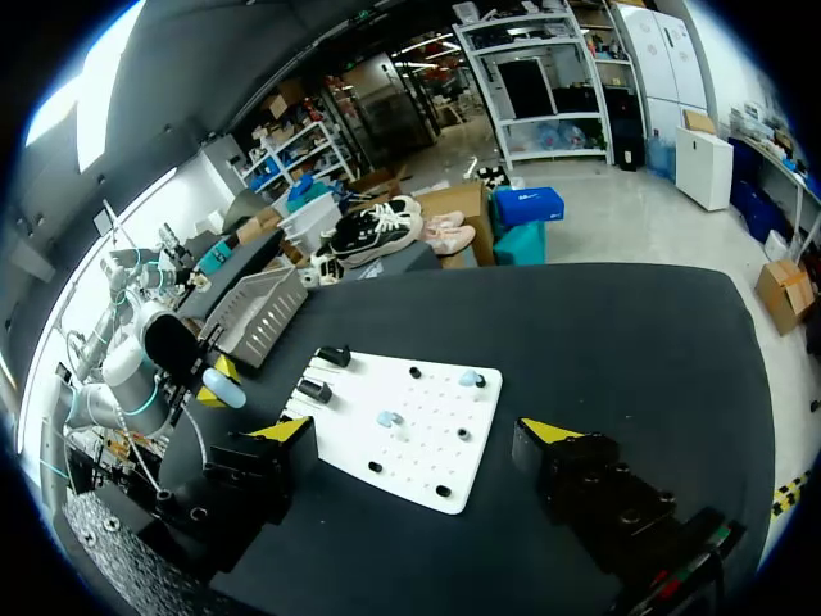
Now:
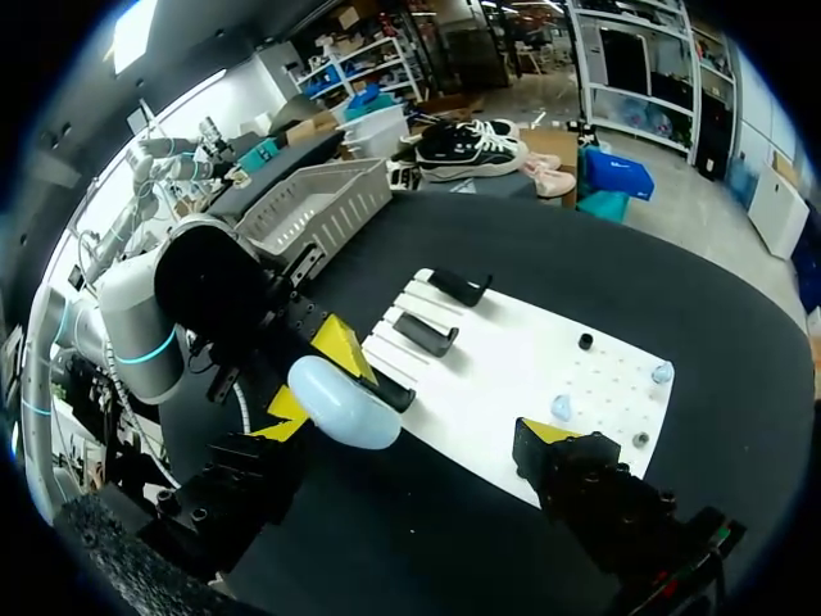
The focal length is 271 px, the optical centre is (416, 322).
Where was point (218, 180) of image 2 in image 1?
[182, 286]
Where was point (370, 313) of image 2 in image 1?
[290, 384]
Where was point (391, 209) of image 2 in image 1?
[307, 305]
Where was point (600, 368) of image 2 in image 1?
[429, 389]
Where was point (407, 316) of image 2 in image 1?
[304, 381]
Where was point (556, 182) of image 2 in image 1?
[457, 238]
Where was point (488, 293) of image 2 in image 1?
[353, 355]
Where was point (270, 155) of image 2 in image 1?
[224, 257]
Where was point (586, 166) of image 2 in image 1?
[497, 208]
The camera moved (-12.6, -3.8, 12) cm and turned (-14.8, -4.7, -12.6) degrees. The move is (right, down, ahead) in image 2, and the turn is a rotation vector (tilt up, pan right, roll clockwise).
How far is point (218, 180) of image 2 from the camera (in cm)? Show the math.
Match in image 1: (182, 286)
Lens distortion: too large to triangulate
Depth: about 98.6 cm
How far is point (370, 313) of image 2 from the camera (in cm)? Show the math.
Match in image 1: (290, 384)
Lens distortion: too large to triangulate
Depth: about 31.8 cm
